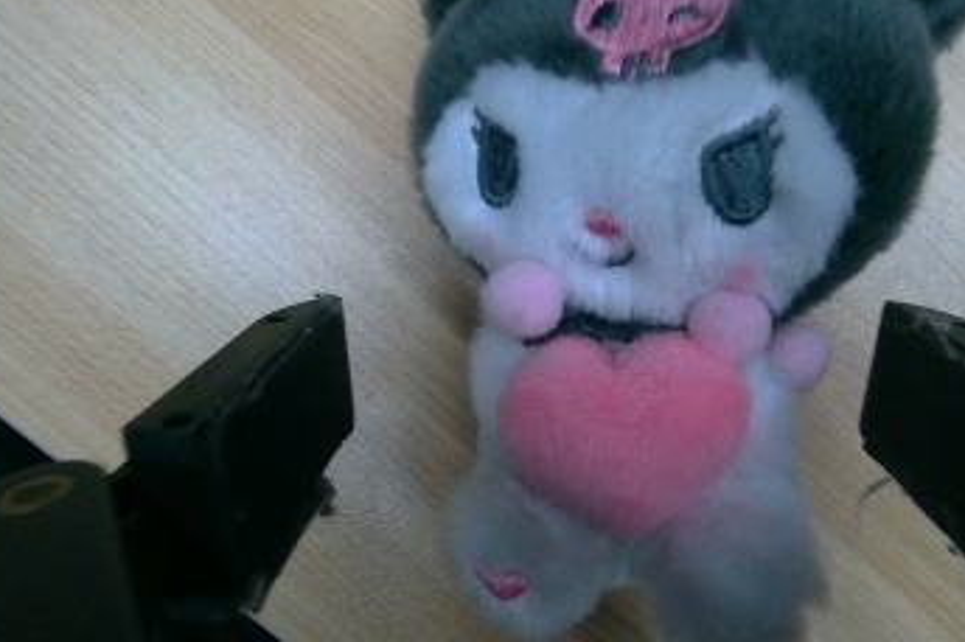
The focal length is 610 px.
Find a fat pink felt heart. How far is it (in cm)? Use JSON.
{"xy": [626, 427], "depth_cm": 7.1}
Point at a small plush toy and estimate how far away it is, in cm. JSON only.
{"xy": [649, 250], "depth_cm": 7.4}
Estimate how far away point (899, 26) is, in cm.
7.2
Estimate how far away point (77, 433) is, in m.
0.12
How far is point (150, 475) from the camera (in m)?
0.06
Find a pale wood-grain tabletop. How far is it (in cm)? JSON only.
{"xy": [141, 152], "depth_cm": 11.8}
